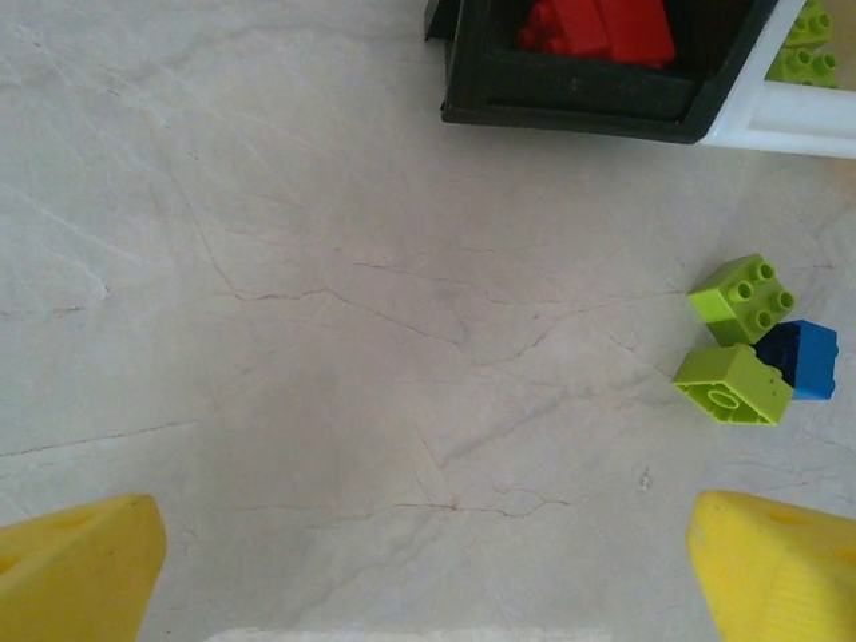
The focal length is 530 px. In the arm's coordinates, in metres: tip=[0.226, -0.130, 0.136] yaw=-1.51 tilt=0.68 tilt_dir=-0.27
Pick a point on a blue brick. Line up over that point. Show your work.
Blue brick: pixel (807, 359)
Going straight down, the gripper lands at: (345, 465)
Gap right in the image ≈ 0.194 m
Gap up in the image ≈ 0.042 m
Image right, in the arm's axes = (cos(yaw), sin(yaw)) = (cos(-1.51), sin(-1.51)) = (0.061, -0.998)
Image up, in the arm's axes = (-sin(yaw), cos(yaw)) = (0.998, 0.061)
Move = gap right · image right + gap up · image up = 0.194 · (0.061, -0.998) + 0.042 · (0.998, 0.061) = (0.054, -0.191) m
Goal = tip + move = (0.226, -0.130) + (0.054, -0.191) = (0.280, -0.321) m
Distance to move = √(0.054² + (-0.191)²) = 0.198 m
Lined up already (within 0.02 m)? 0.198 ≥ 0.02, so no
